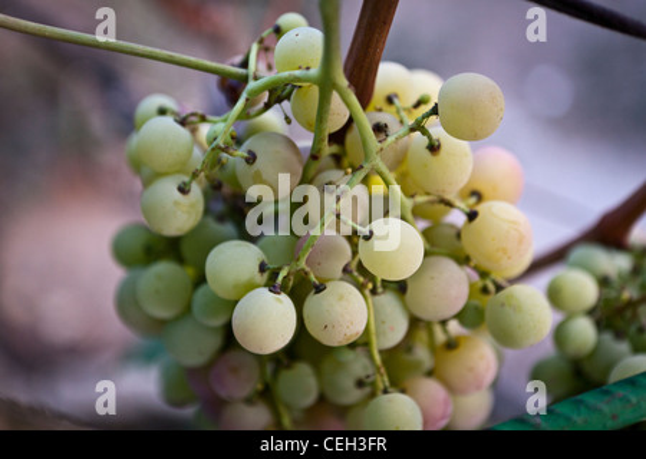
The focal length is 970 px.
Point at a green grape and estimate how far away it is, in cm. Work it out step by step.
Pixel: (498, 237)
Edge pixels: (480, 205), (516, 268)
Apparent size = sqrt((516 - 480)^2 + (268 - 205)^2) = 73 px
Real size ≈ 1.8 cm
Depth = focal length * real size / apparent size = 970 * 1.8 / 73 = 23.9 cm
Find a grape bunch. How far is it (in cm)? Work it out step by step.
Pixel: (328, 245)
Edge pixels: (142, 202), (547, 301)
Apparent size = sqrt((547 - 142)^2 + (301 - 202)^2) = 417 px
Real size ≈ 10.3 cm
Depth = focal length * real size / apparent size = 970 * 10.3 / 417 = 24.0 cm
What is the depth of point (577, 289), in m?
0.282
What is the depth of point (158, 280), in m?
0.260
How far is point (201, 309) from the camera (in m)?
0.249
